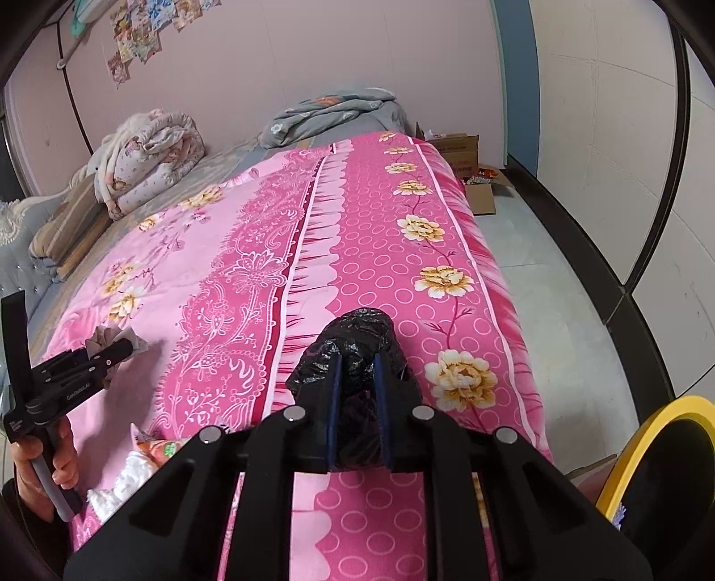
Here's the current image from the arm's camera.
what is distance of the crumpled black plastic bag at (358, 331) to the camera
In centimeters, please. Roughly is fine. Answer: 14
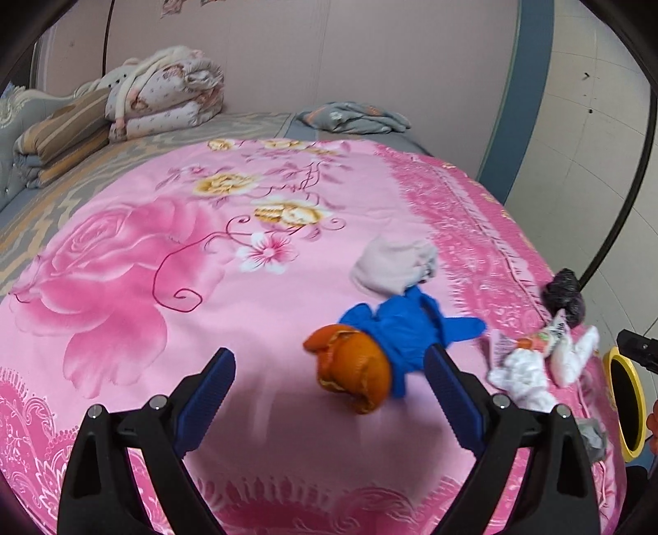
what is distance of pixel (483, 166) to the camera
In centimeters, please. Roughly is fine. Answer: 142
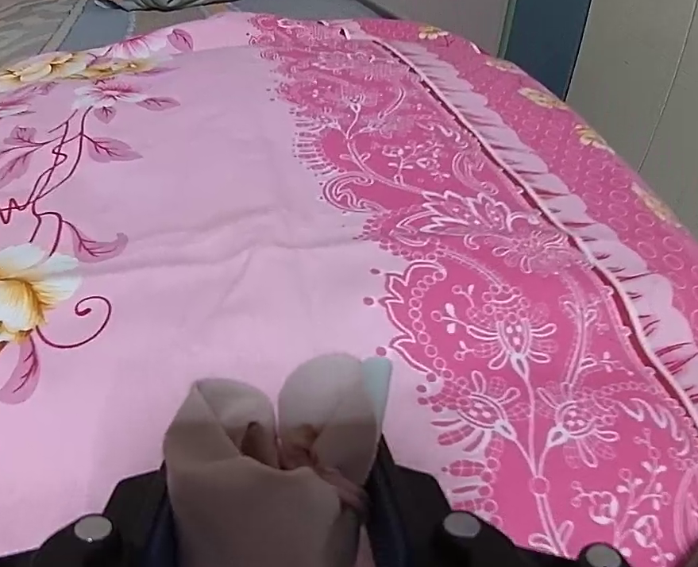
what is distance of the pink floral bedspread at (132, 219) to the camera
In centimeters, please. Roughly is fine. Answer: 23
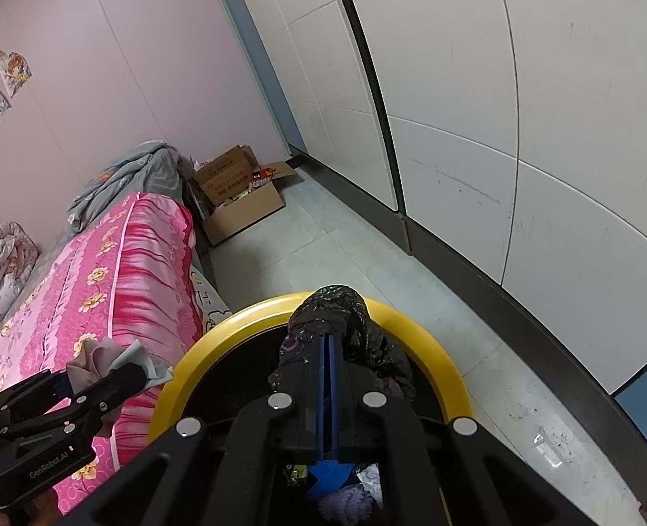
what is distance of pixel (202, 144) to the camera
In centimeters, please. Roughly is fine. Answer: 150
